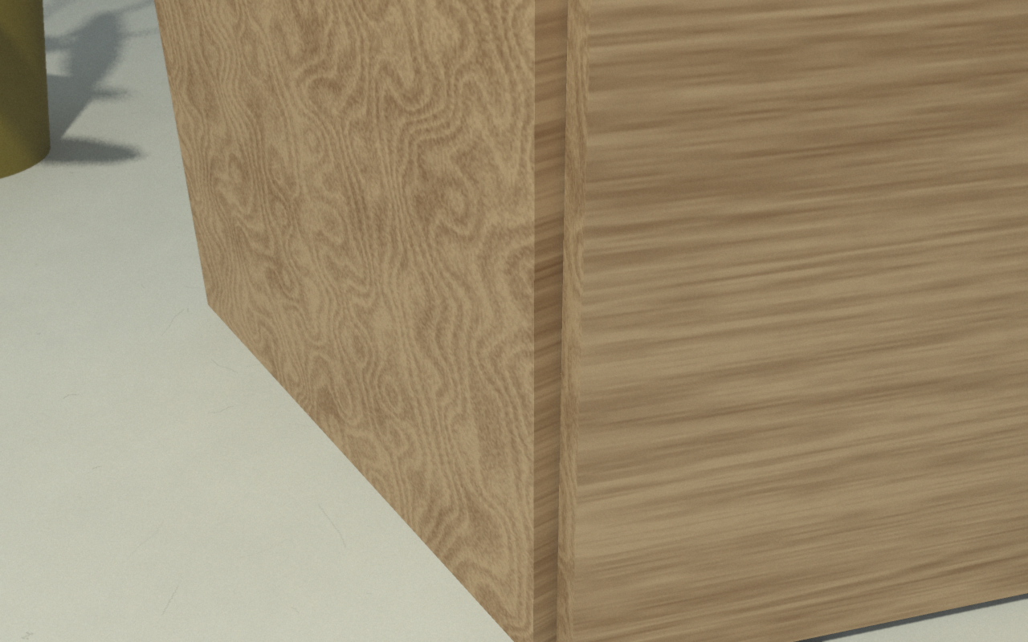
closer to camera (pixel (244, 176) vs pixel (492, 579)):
Pixel (492, 579).
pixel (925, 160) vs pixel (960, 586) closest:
Pixel (925, 160).
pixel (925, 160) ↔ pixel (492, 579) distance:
6 inches.
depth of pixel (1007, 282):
10 inches.
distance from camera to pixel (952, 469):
11 inches.
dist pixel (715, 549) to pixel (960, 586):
3 inches.
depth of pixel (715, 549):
10 inches.
